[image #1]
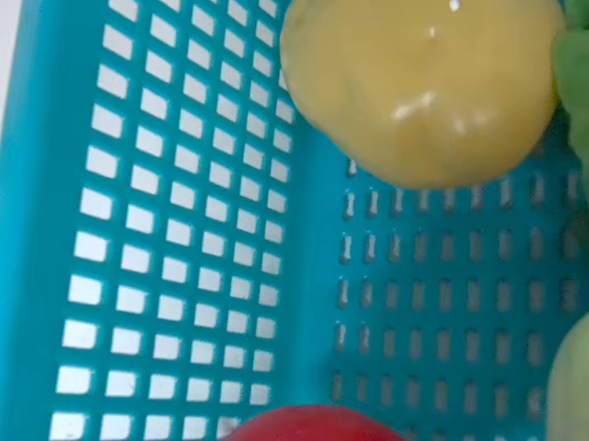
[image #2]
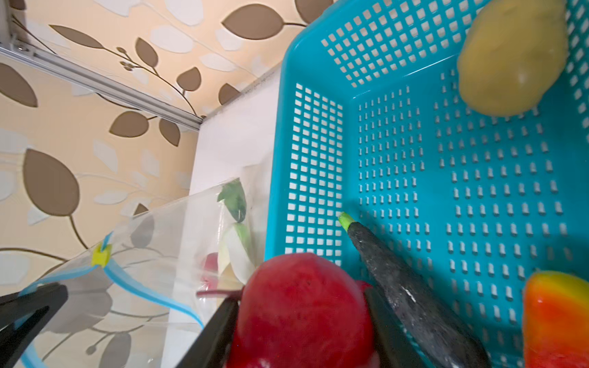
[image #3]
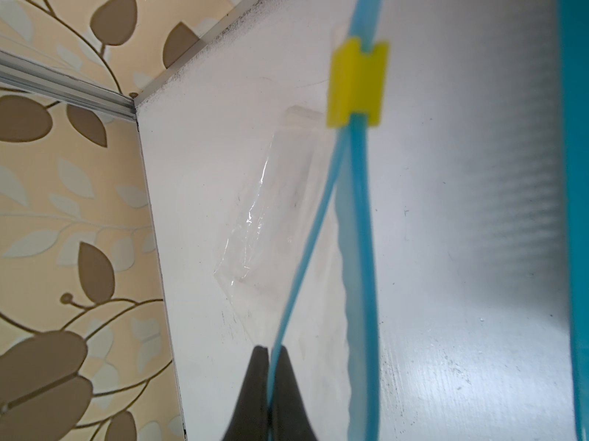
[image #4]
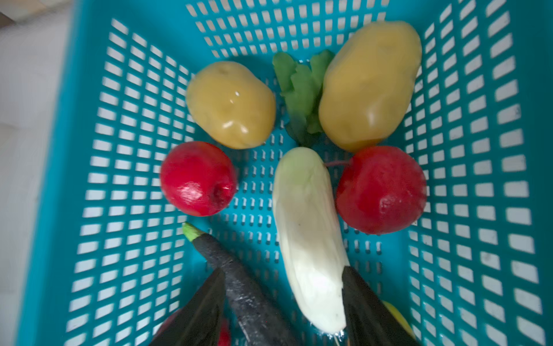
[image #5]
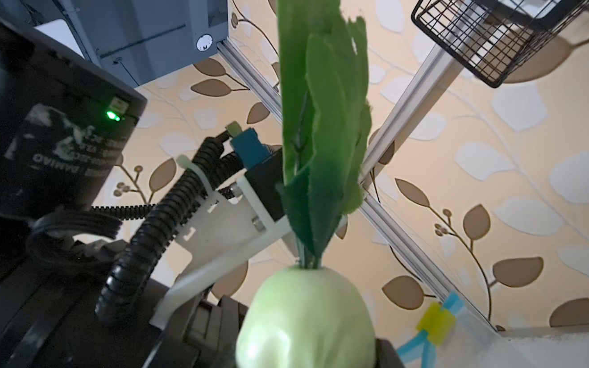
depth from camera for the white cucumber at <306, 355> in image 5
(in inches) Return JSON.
{"result_in": 2.8}
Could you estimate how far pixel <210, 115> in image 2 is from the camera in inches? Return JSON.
{"result_in": 27.7}
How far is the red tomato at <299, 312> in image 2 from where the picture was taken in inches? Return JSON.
{"result_in": 2.8}
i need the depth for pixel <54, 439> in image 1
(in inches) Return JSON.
{"result_in": 5.1}
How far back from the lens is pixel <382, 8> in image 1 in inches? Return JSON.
{"result_in": 6.4}
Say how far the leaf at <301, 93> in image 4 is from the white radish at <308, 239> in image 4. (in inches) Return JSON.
{"result_in": 4.5}
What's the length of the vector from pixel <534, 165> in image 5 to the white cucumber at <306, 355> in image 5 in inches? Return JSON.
{"result_in": 18.4}
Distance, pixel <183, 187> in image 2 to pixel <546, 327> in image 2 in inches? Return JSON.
{"result_in": 31.0}
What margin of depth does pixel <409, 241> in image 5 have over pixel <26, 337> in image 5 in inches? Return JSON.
{"result_in": 21.8}
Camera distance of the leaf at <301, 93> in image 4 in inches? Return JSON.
{"result_in": 6.7}
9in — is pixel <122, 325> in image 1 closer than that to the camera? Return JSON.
{"result": true}
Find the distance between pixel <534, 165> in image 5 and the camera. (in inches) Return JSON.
{"result_in": 15.8}
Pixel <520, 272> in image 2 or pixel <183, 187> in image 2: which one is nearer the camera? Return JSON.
{"result": "pixel <520, 272> in image 2"}
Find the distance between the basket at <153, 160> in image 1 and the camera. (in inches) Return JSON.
{"result_in": 6.4}
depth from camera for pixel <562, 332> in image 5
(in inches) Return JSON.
{"result_in": 18.5}
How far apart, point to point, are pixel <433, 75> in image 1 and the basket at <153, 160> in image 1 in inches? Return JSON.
{"result_in": 3.1}
